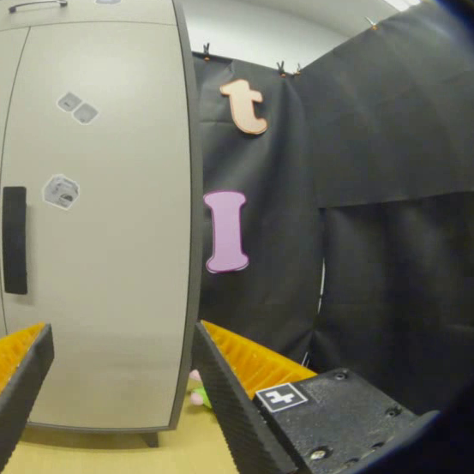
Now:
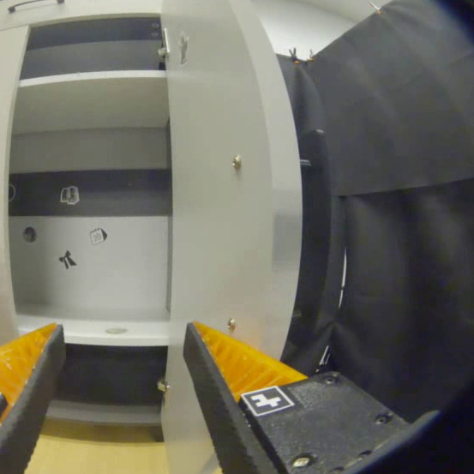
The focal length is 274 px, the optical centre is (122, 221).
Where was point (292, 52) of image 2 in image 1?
[280, 65]
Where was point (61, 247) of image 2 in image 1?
hidden
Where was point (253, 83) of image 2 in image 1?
moved
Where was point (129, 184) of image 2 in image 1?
hidden
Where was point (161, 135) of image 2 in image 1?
hidden
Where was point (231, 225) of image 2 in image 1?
moved
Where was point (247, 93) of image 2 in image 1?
moved
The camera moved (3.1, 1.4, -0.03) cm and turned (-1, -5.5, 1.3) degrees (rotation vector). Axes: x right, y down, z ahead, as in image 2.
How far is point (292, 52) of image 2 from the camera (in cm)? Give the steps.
In image 1: (280, 65)
Lens distortion: too large to triangulate
Depth by eye ≈ 86.0 cm
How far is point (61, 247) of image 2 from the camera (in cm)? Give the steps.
In image 1: hidden, so can't triangulate
Depth by eye ≈ 63.3 cm
